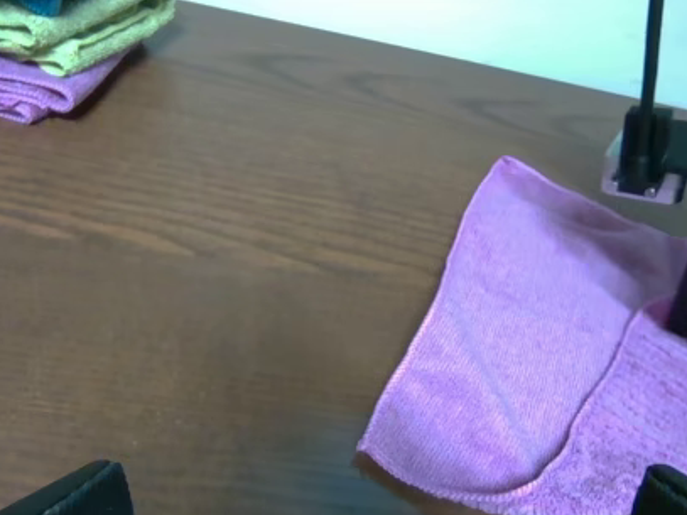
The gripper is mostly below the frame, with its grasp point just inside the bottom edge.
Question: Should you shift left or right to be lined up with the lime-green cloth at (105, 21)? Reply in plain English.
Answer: To bring the tool in line with the lime-green cloth at (105, 21), nudge it left.

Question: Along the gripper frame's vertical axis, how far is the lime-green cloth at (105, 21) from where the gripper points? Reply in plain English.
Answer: The up/down move of the end effector in its own frame that lines it up with the lime-green cloth at (105, 21) is 79 millimetres up.

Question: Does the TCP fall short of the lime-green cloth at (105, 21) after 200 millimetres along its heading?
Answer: yes

